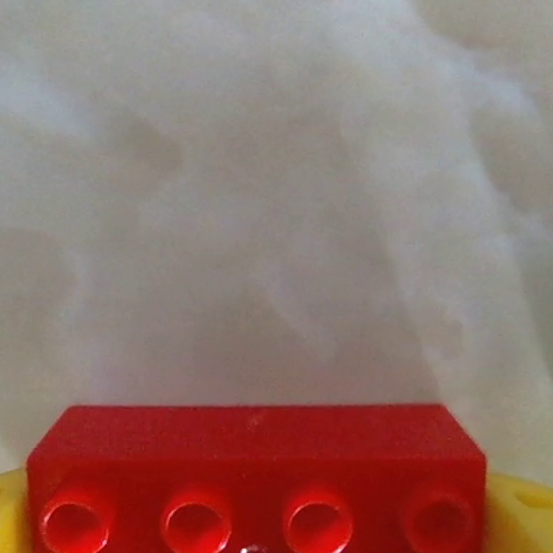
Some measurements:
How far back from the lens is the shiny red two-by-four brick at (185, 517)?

The shiny red two-by-four brick sits about 7.6 centimetres away.

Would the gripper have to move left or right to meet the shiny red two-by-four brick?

I'm going with left.

